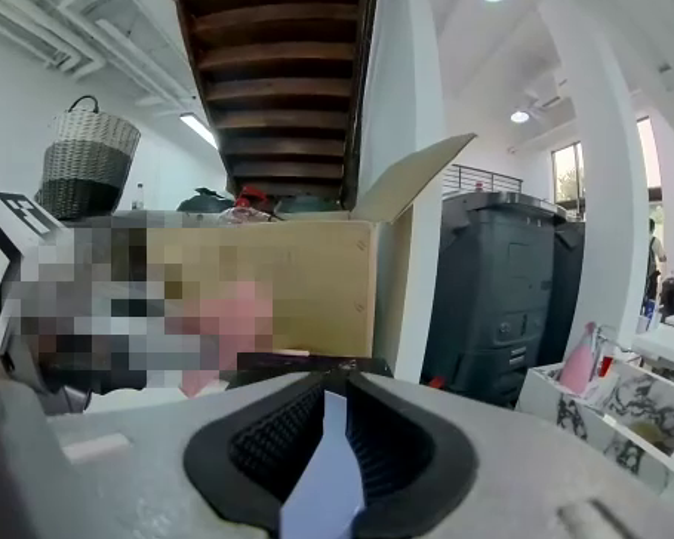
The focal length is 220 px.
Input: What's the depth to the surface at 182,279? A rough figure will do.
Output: 43 cm.
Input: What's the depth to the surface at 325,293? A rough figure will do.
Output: 43 cm.
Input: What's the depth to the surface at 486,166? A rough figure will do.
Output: 417 cm.
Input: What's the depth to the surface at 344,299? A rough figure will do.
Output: 43 cm.
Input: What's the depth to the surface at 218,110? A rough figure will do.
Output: 158 cm.
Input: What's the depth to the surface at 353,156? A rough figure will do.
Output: 203 cm.
